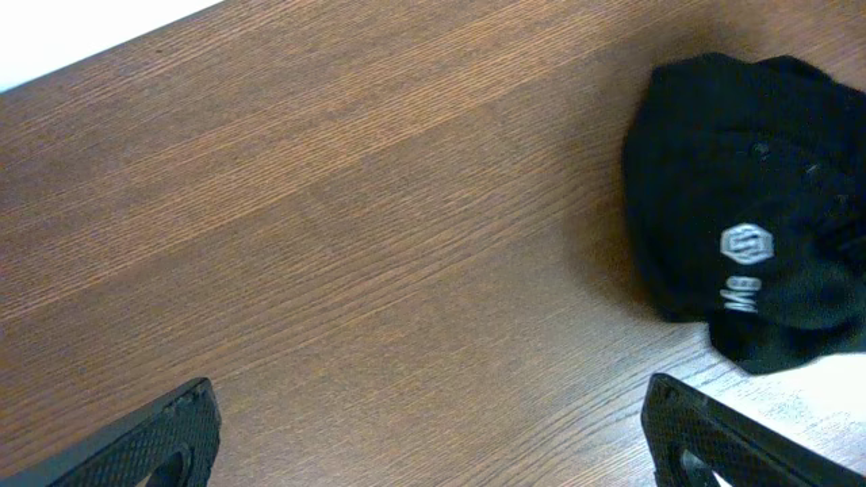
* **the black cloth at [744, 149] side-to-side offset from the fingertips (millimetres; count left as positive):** -198
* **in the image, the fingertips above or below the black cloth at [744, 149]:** below
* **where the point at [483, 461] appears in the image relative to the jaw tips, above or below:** below
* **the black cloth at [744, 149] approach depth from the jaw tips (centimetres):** 20.6
